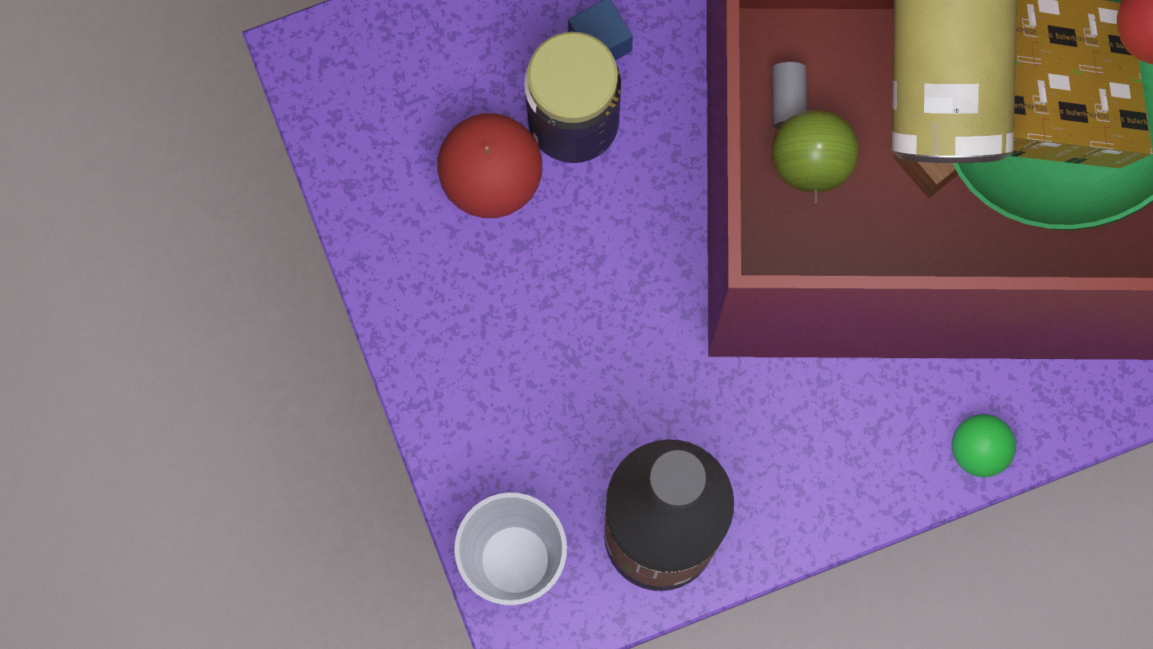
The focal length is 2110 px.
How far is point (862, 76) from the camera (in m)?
1.491
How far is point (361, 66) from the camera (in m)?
1.498
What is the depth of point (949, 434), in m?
1.443
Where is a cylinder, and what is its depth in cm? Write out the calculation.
Location: (788, 91)
Edges: (789, 62), (789, 116)
Apparent span = 116 - 62 = 54 px
Actual span ≈ 3.9 cm
Depth = focal length * actual span / apparent span = 2110 * 3.9 / 54 = 152.4 cm
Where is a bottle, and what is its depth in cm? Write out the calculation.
Location: (666, 514)
Edges: (605, 510), (731, 520)
Apparent span = sqrt((731 - 605)^2 + (520 - 510)^2) = 126 px
Actual span ≈ 7.4 cm
Depth = focal length * actual span / apparent span = 2110 * 7.4 / 126 = 123.9 cm
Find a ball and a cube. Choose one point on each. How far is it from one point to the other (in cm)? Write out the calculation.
Ball: at (983, 445), depth ≈ 139.8 cm
Cube: at (604, 27), depth ≈ 146.8 cm
Offset in the image plane ≈ 38.2 cm
Depth offset = 146.8 - 139.8 = 7.0 cm
Total distance = sqrt(offset in the image plane^2 + depth offset^2) = sqrt(38.2^2 + 7.0^2) = 38.8 cm
